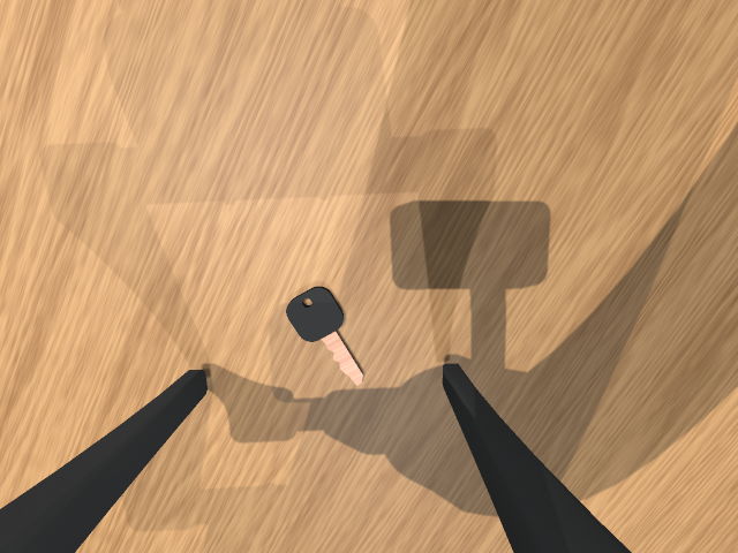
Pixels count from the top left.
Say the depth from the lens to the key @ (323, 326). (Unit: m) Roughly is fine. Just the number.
0.13
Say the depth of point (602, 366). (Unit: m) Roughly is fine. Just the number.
0.15
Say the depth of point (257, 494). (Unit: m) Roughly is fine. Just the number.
0.15
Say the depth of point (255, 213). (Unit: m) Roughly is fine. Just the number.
0.13
